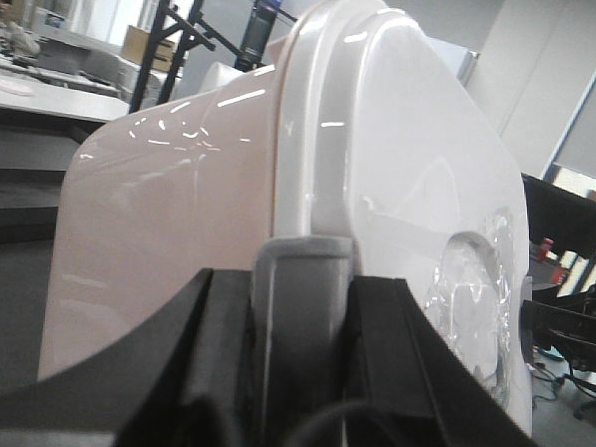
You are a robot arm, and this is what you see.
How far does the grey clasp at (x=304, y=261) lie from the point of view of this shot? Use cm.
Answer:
10.2 cm
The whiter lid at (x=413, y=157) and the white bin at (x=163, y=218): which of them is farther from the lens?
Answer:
the white bin
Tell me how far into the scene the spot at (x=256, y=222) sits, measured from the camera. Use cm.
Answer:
16.3 cm
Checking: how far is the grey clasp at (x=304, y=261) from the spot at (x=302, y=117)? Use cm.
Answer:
5.6 cm
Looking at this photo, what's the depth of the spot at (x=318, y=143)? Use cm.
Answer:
14.2 cm
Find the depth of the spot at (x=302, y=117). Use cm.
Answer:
14.2 cm
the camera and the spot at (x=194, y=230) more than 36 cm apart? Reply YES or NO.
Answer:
NO
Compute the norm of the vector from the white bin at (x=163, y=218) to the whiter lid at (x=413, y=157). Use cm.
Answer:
10.5 cm
